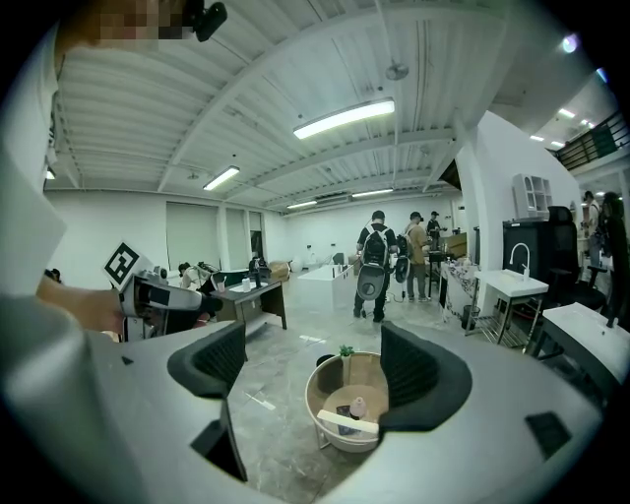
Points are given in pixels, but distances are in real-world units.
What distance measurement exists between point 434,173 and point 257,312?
468.9 cm

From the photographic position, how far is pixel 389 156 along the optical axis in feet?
8.582

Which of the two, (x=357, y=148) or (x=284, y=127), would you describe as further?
(x=357, y=148)

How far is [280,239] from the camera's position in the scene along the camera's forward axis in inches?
214.71

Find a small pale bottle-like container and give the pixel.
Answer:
(357, 406)

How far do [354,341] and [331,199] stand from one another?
14.314 feet

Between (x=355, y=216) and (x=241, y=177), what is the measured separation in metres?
3.716

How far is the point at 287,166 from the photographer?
2.942 meters

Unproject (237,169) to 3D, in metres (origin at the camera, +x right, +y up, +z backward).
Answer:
(-1.279, 1.414, -2.293)

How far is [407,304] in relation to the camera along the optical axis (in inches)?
91.09

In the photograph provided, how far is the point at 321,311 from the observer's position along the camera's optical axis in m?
2.540

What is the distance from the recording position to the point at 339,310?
8.230ft

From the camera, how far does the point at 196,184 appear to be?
3.088 meters

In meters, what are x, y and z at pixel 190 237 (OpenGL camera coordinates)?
(-3.349, 0.345, -3.509)

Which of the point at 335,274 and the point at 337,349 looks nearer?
the point at 337,349

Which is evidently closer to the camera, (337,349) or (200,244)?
(337,349)

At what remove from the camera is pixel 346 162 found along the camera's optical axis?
298.4 cm

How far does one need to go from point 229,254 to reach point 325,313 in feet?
12.318

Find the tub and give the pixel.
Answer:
(330,433)
